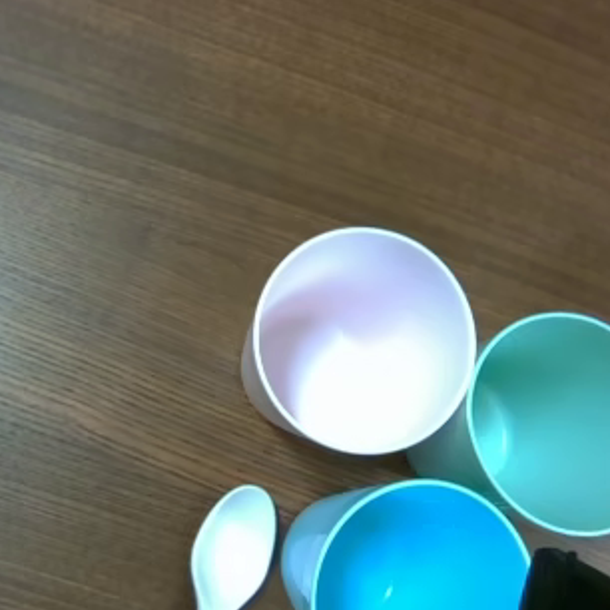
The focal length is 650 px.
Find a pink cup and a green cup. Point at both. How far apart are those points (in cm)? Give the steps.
Pink cup: at (359, 351), depth ≈ 28.9 cm
Green cup: at (555, 441), depth ≈ 26.8 cm
Gap in the image plane ≈ 8.5 cm
Depth gap = 28.9 − 26.8 = 2.1 cm
Straight-line distance = √(gap in the image plane² + depth gap²) = √(8.5² + 2.1²) = 8.8 cm
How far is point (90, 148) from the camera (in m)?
0.300
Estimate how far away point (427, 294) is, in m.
0.228
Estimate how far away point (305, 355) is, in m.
0.293
